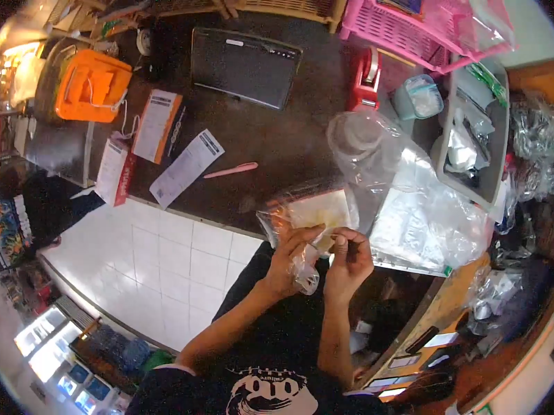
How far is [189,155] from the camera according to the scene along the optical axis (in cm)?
50.0

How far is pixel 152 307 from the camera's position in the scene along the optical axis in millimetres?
1800

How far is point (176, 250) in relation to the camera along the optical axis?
4.958ft

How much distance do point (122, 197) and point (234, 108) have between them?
1.368 feet

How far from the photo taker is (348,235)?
1.098ft

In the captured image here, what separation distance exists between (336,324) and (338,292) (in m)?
0.07

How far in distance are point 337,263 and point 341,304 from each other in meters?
0.07

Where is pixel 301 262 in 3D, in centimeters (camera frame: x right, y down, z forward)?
(3.6, 8.1, 30.5)

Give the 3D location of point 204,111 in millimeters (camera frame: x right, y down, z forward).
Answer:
(-185, -242, 475)

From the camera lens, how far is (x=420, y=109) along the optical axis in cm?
35.1

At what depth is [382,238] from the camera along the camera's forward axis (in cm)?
51.0

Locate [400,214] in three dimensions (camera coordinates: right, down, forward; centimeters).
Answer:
(32.9, 2.0, 49.8)

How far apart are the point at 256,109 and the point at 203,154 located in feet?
0.56

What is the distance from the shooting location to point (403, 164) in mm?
468

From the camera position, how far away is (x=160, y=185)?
525 millimetres

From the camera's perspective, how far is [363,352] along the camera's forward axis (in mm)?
1286
